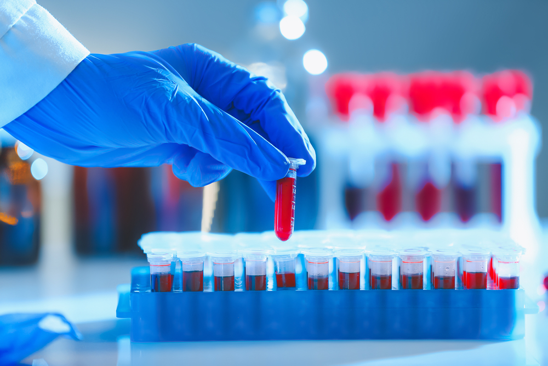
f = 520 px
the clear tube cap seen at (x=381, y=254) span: 17 mm
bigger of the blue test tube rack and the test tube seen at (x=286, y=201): The blue test tube rack
